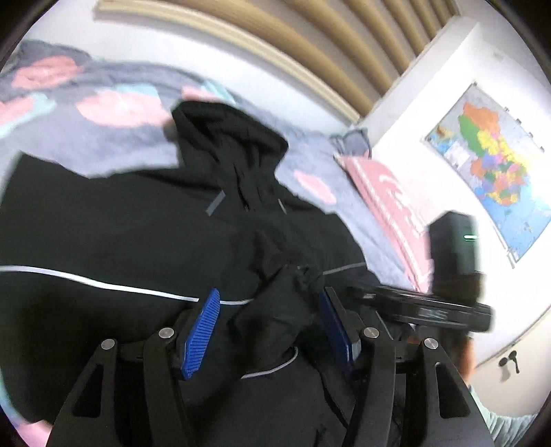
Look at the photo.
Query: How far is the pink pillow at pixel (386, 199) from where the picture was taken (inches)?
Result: 31.4
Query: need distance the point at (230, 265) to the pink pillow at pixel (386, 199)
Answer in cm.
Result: 78.8
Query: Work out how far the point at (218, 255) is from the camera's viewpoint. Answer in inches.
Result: 9.8
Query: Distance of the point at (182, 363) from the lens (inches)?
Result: 2.4
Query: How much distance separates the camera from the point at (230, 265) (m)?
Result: 0.249
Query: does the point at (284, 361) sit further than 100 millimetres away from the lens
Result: Yes
